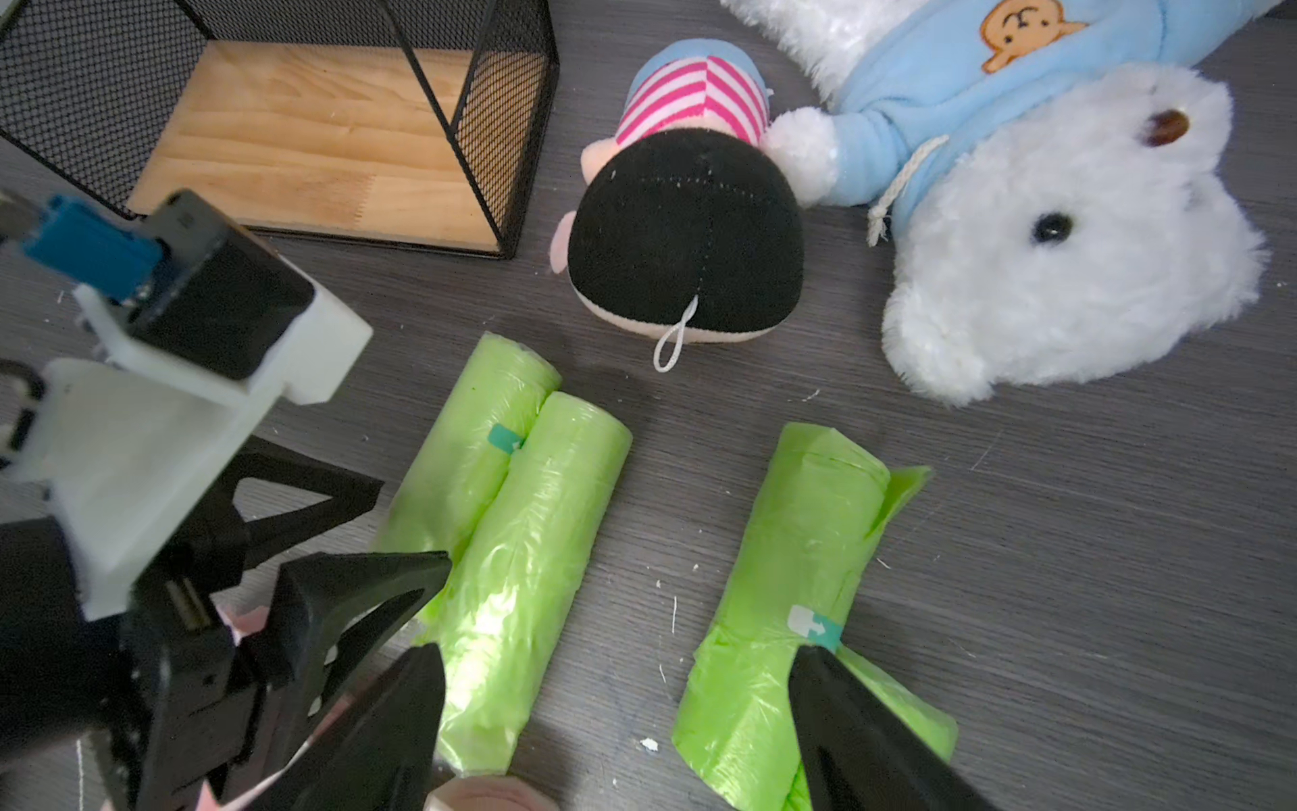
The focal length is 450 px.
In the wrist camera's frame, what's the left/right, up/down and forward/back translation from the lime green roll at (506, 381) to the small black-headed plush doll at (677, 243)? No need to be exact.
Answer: Right 83 mm / up 51 mm / back 43 mm.
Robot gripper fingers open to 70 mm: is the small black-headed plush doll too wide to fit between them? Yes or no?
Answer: Yes.
